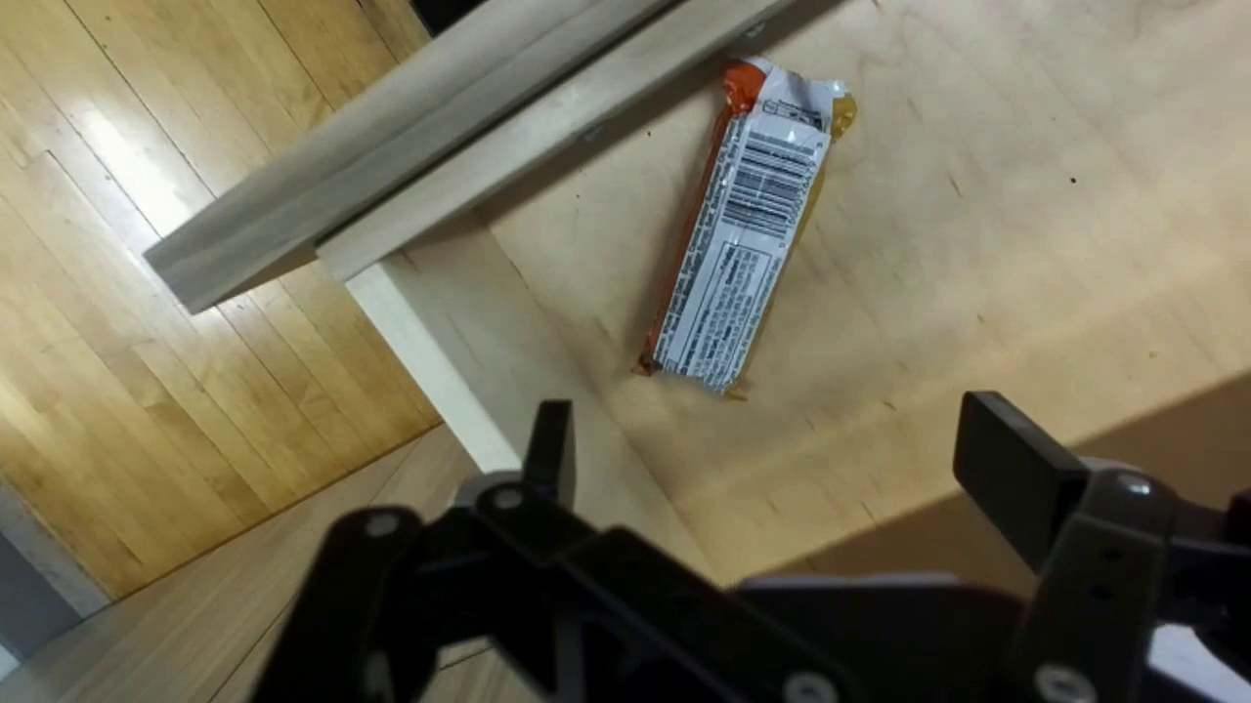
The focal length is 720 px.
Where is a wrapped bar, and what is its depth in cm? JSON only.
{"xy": [743, 225], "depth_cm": 25.2}
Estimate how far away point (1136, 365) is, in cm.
27.5
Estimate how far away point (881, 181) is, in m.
0.262
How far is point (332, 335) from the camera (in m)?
1.148
